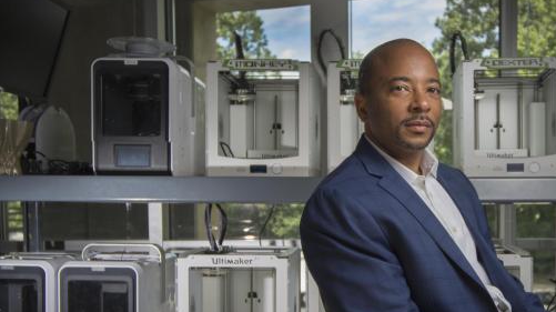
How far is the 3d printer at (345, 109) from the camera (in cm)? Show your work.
Edge pixels: (332, 61), (332, 170)
Real size ≈ 34.5 cm
Apparent size = 170 − 61 = 109 px
Focal length ≈ 650 px
Depth = focal length × real size / apparent size = 650 × 34.5 / 109 = 205.7 cm
